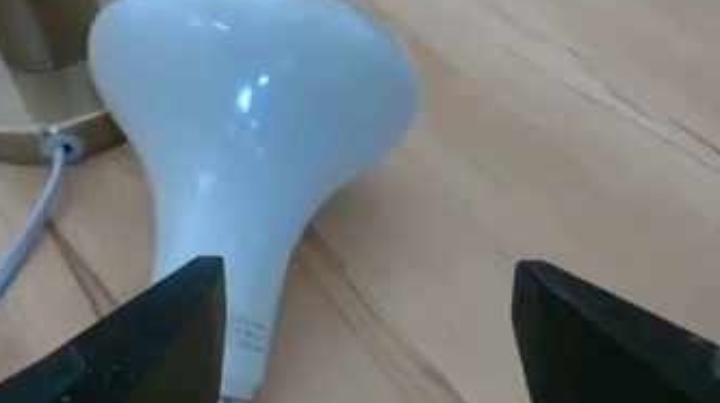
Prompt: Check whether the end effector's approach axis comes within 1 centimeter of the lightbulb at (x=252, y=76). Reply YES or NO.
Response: NO

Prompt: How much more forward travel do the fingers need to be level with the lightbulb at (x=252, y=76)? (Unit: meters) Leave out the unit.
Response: 0.054

